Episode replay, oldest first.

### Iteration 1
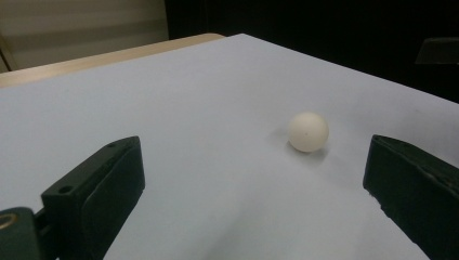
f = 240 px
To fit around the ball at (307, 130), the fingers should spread 37 mm.

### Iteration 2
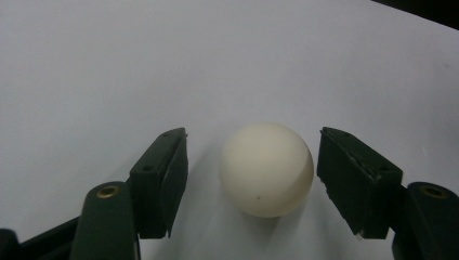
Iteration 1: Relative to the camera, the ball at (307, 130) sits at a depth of 219 mm.
